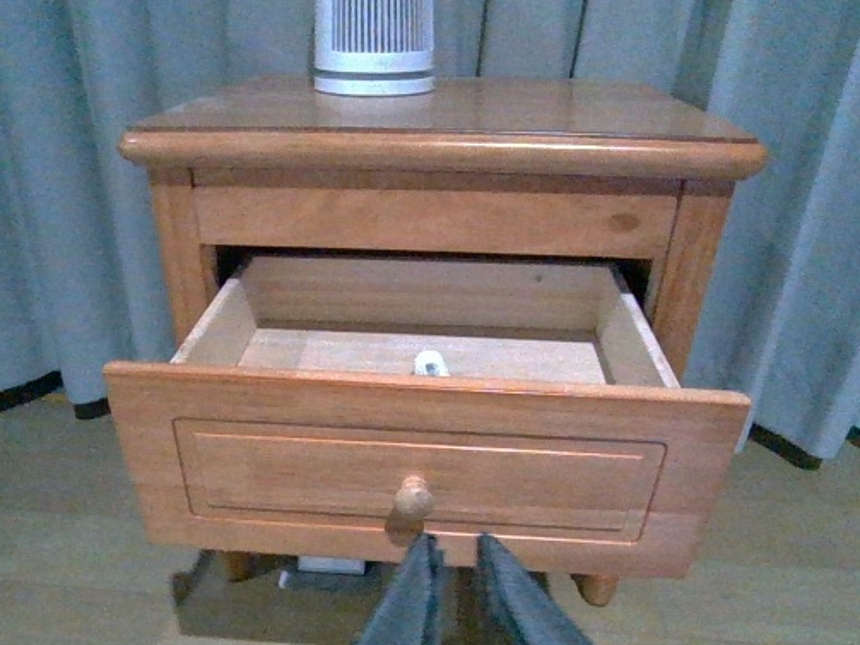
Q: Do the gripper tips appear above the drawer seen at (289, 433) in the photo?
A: No.
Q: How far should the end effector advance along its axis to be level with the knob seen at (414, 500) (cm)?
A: Something like 25.6cm.
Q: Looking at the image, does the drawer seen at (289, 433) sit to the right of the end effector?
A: No.
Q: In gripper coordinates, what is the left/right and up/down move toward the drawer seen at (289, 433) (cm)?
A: Go 6.9cm left and 14.7cm down.
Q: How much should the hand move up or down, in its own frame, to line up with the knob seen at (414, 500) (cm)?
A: Move the gripper 18.1cm down.
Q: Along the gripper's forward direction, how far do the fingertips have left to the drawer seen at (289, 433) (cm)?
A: Around 27.7cm to go.
